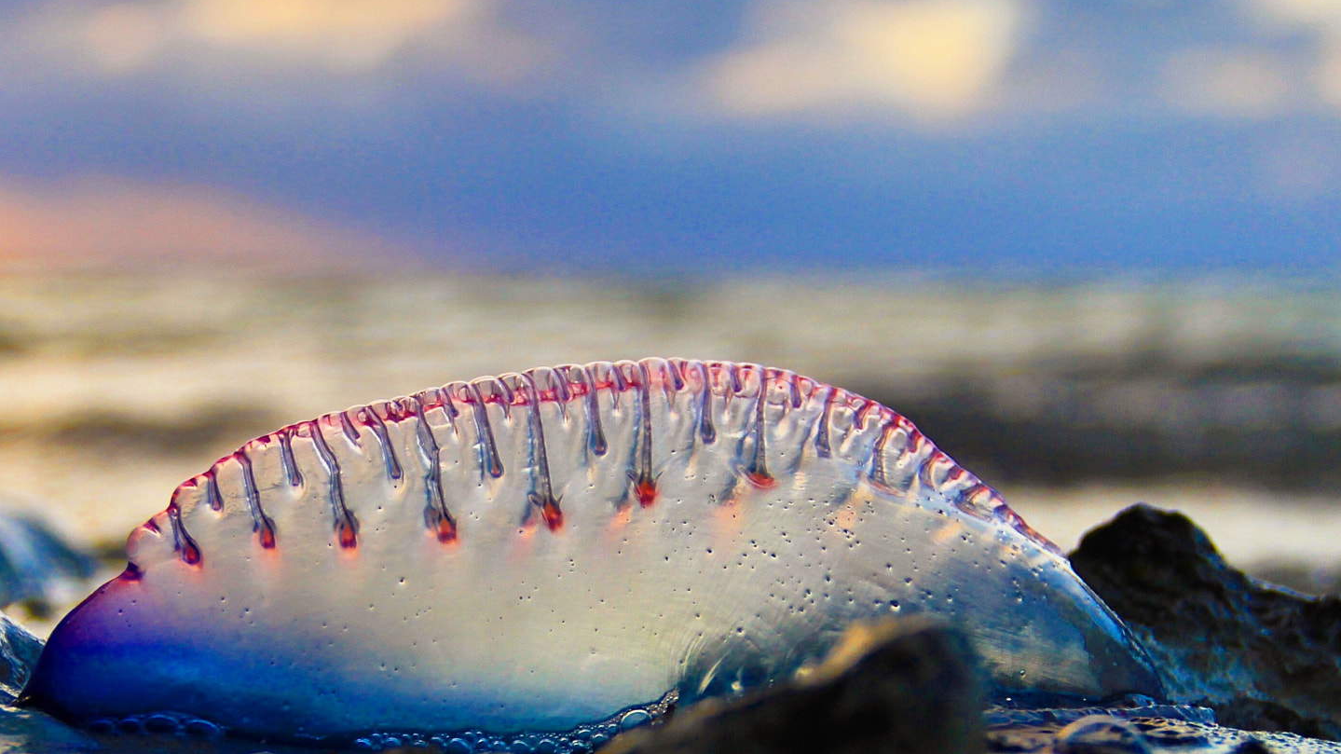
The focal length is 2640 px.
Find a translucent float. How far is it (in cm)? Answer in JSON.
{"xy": [559, 567], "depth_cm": 36.9}
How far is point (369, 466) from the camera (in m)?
0.373
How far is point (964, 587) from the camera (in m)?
0.376
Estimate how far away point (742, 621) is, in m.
0.370
